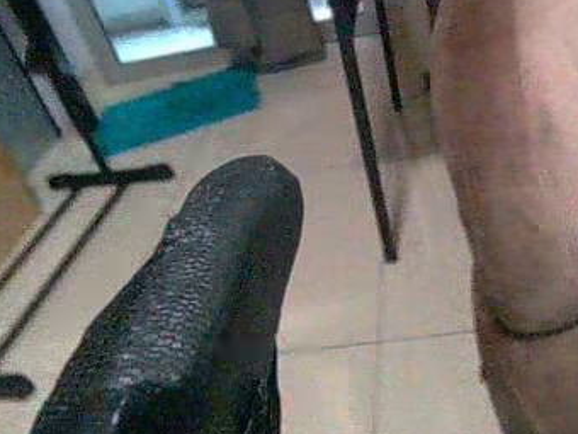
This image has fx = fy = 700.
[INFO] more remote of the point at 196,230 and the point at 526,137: the point at 526,137
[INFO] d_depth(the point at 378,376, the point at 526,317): 48.8 centimeters
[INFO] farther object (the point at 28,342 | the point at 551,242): the point at 28,342
